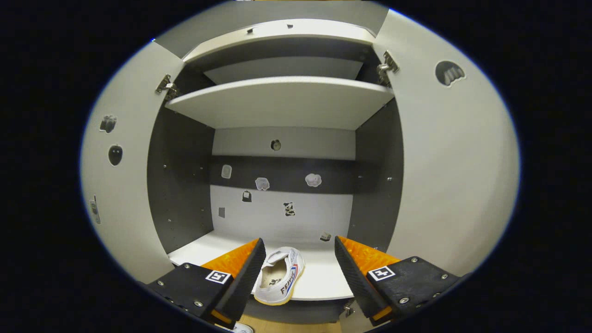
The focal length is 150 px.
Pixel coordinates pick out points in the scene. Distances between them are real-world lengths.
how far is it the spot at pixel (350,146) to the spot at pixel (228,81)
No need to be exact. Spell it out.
Four hundred seventy-seven millimetres.
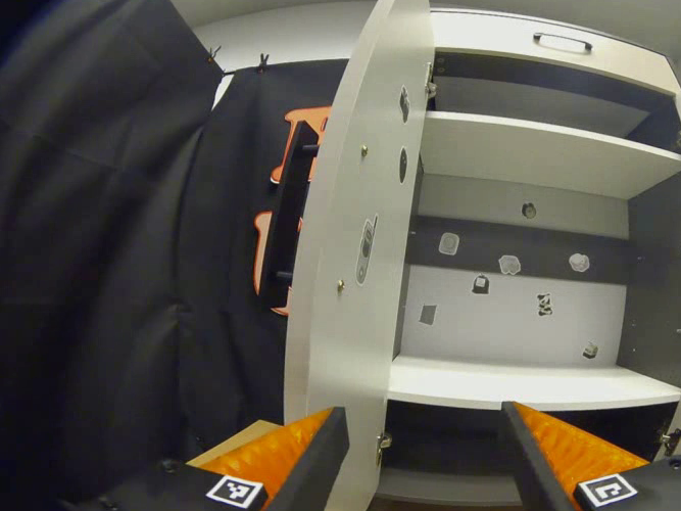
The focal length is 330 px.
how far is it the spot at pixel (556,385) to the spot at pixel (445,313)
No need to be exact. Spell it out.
Three hundred three millimetres.
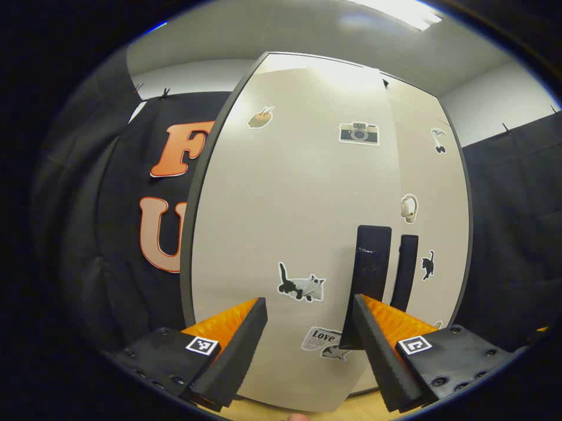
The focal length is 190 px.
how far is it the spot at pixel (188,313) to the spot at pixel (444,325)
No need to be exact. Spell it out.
Four hundred sixty-four millimetres.
